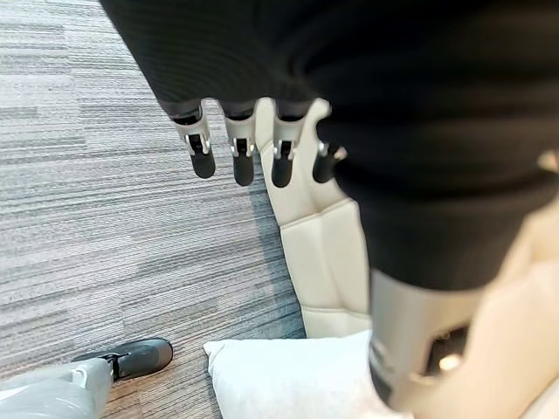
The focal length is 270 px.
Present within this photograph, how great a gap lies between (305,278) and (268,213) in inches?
7.43

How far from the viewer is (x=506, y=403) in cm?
35.7

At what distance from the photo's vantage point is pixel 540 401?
38.7 centimetres

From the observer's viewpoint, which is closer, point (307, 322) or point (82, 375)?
point (82, 375)

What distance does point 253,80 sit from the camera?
7.8 centimetres

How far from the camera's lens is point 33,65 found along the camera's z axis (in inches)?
21.86

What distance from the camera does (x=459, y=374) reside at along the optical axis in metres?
0.355

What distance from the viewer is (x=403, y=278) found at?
0.063 meters

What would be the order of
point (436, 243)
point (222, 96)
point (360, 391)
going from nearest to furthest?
point (436, 243) → point (222, 96) → point (360, 391)

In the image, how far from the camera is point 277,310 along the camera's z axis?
0.661m

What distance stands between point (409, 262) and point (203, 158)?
144mm

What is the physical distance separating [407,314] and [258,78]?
74 mm

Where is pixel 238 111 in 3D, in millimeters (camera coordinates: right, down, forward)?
(-23, -56, 134)

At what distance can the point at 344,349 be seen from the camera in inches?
14.81

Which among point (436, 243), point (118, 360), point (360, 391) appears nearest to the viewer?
point (436, 243)

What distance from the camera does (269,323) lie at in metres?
0.649

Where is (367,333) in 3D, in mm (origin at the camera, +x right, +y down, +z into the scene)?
(114, 150, 382)

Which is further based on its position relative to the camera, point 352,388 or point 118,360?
point 118,360

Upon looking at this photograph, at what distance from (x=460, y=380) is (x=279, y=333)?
38.9cm

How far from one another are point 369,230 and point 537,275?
52.8 cm

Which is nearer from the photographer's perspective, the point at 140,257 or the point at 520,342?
the point at 520,342

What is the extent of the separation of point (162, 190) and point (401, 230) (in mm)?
635

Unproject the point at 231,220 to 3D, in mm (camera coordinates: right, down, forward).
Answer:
(-132, -13, 655)
